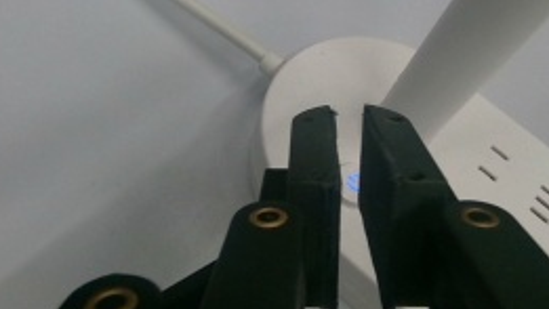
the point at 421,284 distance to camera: 3 inches.
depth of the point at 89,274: 6 inches.
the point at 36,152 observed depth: 7 inches.
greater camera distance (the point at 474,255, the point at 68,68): The point at 68,68.
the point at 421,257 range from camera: 3 inches.
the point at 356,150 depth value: 7 inches.
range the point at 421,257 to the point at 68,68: 7 inches.
